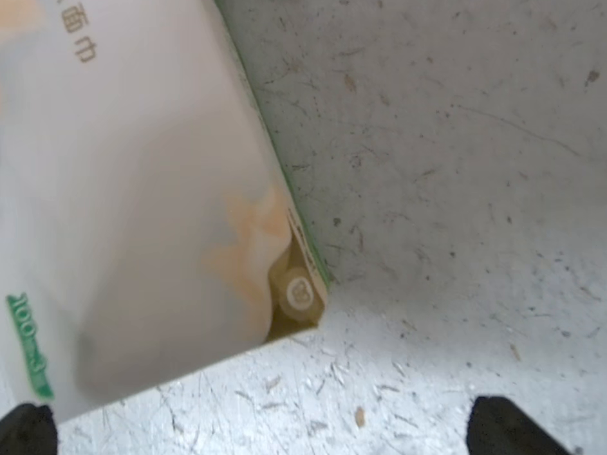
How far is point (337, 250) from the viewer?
160mm

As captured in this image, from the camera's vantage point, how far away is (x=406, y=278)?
0.160 m

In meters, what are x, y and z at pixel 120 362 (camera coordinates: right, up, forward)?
(-0.048, -0.033, 0.112)

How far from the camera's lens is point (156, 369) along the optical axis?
4.42 inches

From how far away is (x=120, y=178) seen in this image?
10.9 cm

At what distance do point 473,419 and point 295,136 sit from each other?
9.8 centimetres

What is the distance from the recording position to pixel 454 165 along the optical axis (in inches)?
6.21

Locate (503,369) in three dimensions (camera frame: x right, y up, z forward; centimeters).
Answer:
(6.6, -4.3, 16.1)

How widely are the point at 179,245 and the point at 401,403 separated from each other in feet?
0.323

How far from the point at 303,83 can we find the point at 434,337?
0.314 feet

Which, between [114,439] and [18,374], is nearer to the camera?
[18,374]

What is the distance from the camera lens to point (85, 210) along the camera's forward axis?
10.9cm

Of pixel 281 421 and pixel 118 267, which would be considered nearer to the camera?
pixel 118 267

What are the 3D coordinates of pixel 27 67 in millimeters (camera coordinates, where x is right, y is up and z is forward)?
(-76, 41, 107)

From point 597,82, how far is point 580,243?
51mm

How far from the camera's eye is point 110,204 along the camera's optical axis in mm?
109

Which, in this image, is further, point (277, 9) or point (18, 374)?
point (277, 9)

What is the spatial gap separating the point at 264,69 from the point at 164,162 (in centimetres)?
6.7

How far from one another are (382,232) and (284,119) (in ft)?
0.170

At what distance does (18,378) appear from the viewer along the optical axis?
0.111 meters

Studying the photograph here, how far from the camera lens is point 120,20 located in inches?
4.21
